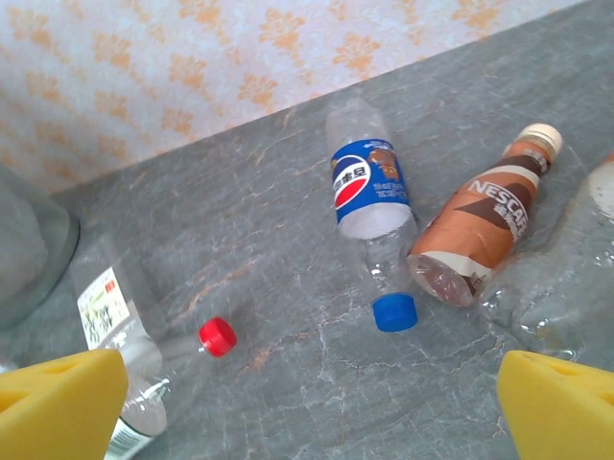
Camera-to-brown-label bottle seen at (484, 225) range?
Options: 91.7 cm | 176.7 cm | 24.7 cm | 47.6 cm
24.7 cm
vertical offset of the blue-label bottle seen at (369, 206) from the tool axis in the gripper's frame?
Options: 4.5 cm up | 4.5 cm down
4.5 cm down
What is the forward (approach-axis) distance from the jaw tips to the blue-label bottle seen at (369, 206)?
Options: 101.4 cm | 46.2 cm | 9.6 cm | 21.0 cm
21.0 cm
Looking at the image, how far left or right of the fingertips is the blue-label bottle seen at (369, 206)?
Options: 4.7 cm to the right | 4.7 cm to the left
4.7 cm to the right
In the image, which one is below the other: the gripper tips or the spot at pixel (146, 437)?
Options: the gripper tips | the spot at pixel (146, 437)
the spot at pixel (146, 437)
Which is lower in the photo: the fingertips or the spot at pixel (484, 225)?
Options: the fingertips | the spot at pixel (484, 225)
the fingertips
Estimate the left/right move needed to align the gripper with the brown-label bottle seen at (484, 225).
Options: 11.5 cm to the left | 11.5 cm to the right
11.5 cm to the right
